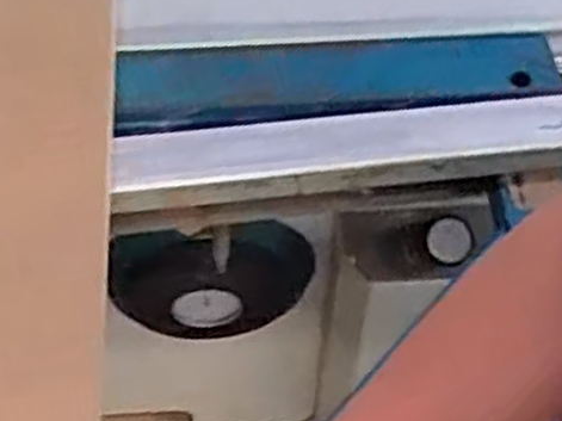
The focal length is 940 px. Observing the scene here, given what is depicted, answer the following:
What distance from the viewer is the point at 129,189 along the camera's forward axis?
0.679 meters

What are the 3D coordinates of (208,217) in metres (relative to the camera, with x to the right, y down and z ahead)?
(-0.056, 0.005, 0.727)

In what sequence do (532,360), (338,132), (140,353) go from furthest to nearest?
(140,353) > (338,132) > (532,360)

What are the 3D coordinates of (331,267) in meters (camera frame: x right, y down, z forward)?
(0.057, 0.065, 1.088)

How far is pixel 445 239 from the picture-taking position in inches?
36.73

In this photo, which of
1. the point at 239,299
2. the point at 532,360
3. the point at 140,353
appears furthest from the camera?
the point at 140,353

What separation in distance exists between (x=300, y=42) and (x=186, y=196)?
16.4 centimetres

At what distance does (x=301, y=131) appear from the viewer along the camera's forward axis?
2.298ft

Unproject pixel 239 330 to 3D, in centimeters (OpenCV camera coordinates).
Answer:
(-4.9, 14.1, 110.9)

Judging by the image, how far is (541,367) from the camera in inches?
17.09

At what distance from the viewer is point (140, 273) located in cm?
99.8

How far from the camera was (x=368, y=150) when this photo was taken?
2.277ft

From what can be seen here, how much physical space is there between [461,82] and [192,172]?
0.731ft

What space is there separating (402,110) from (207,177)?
159 mm

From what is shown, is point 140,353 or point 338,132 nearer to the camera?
point 338,132

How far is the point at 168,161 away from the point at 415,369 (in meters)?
0.301

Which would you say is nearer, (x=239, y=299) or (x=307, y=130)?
(x=307, y=130)

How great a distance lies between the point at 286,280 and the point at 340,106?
387 millimetres

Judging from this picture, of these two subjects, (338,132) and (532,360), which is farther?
(338,132)

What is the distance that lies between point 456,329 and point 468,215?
0.494 meters

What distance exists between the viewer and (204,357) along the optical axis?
1.155 m

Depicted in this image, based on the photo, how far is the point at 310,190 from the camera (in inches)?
27.98

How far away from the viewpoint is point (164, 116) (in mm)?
729
